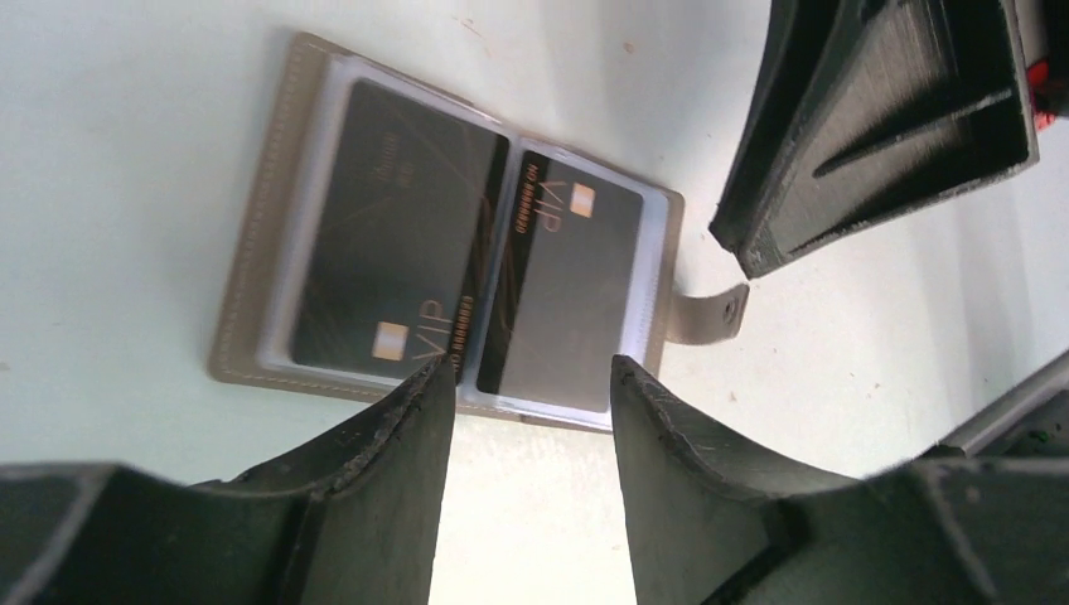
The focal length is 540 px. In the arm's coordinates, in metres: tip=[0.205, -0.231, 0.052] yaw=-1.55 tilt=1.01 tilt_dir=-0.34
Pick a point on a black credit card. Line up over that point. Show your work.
Black credit card: pixel (395, 280)
Spot straight below the gripper: (481, 361)
Offset right in the image ≈ -0.028 m
Offset up in the image ≈ 0.026 m
Image right, in the arm's axes = (cos(yaw), sin(yaw)) = (cos(-1.55), sin(-1.55)) = (0.021, -1.000)
Image up, in the arm's axes = (-sin(yaw), cos(yaw)) = (1.000, 0.021)
Move = offset right × image right + offset up × image up = -0.028 × (0.021, -1.000) + 0.026 × (1.000, 0.021) = (0.025, 0.029) m
Target = tip + move = (0.205, -0.231) + (0.025, 0.029) = (0.230, -0.202) m
Distance to move = √(0.025² + 0.029²) = 0.038 m
Lined up to begin with (within 0.02 m)? 0.038 ≥ 0.02, so no
